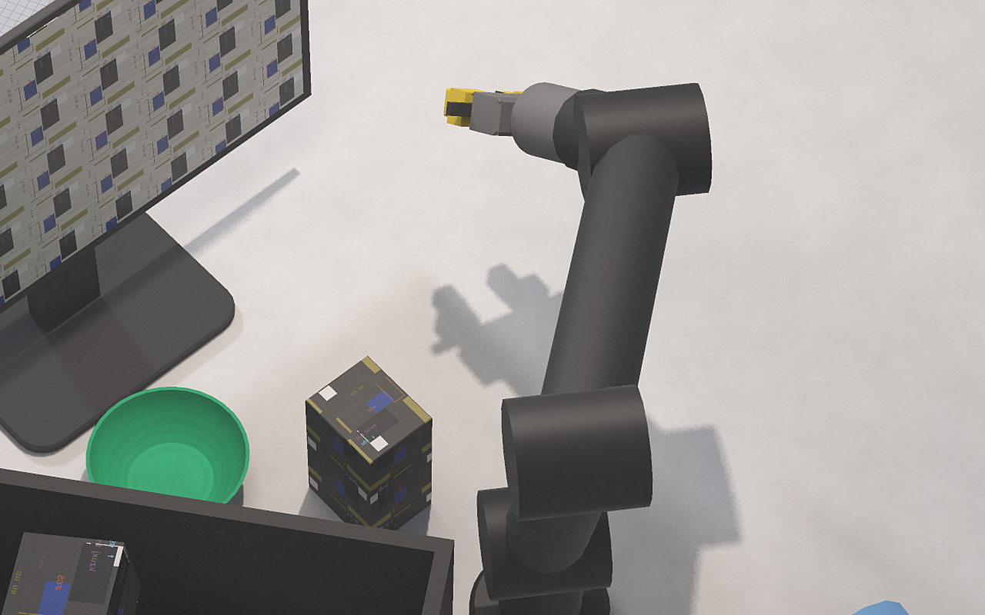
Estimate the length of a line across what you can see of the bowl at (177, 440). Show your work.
True size ≈ 12.5 cm
Opposite edges: (94, 428), (249, 452)
Size in pixels = √((249 - 94)² + (452 - 428)²) = 157 px
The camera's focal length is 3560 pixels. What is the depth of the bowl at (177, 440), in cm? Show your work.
Distance from the camera = focal length × true size / size in pixels = 3560 × 12.5 / 157 = 283.4 cm
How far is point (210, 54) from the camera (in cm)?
280.2
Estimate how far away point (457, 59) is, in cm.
310.4
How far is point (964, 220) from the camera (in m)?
3.019
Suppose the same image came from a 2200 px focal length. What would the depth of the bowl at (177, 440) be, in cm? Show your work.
Distance from the camera = focal length × true size / size in pixels = 2200 × 12.5 / 157 = 175.2 cm
